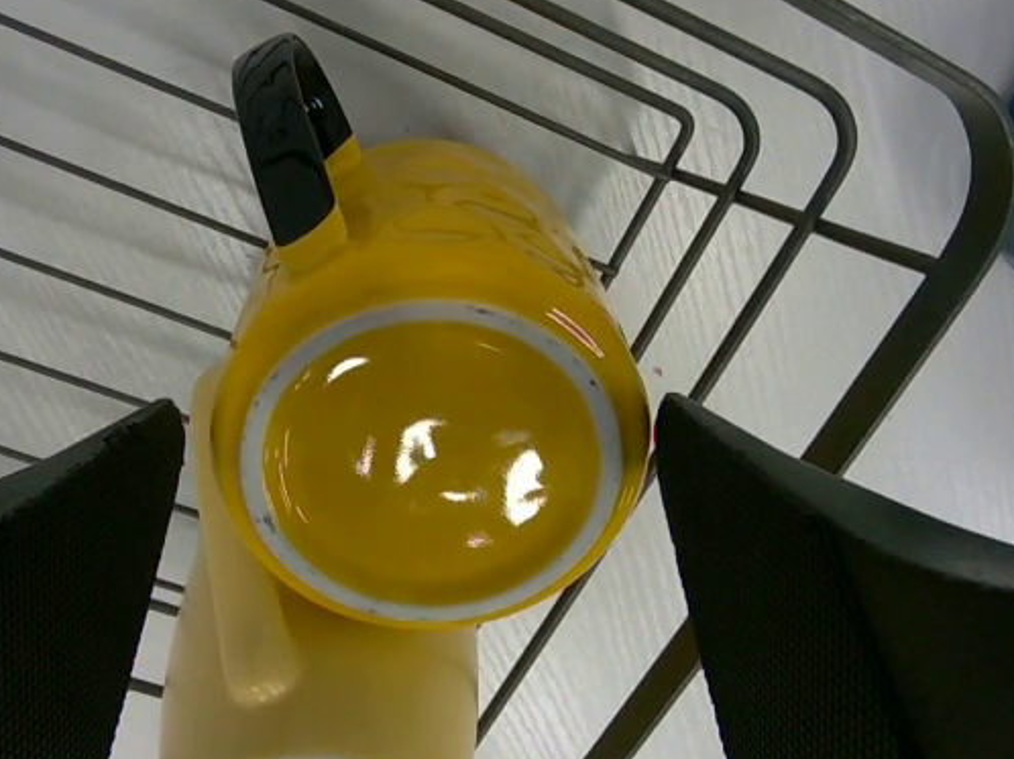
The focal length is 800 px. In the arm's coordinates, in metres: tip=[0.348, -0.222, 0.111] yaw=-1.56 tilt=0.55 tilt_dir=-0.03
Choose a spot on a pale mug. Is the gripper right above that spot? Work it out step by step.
Pale mug: at (318, 698)
Where the gripper would land: (412, 414)
Error right in the picture ≈ -0.020 m
Error up in the picture ≈ -0.055 m
Picture right, in the arm's axes = (cos(yaw), sin(yaw)) = (cos(-1.56), sin(-1.56)) = (0.011, -1.000)
Picture up, in the arm's axes = (-sin(yaw), cos(yaw)) = (1.000, 0.011)
Move = error right · picture right + error up · picture up = -0.020 · (0.011, -1.000) + (-0.055) · (1.000, 0.011) = (-0.055, 0.019) m
Target = tip + move = (0.348, -0.222) + (-0.055, 0.019) = (0.293, -0.203) m
Length of the move = √((-0.055)² + 0.019²) = 0.058 m
Lined up (within 0.02 m)? 0.058 ≥ 0.02, so no
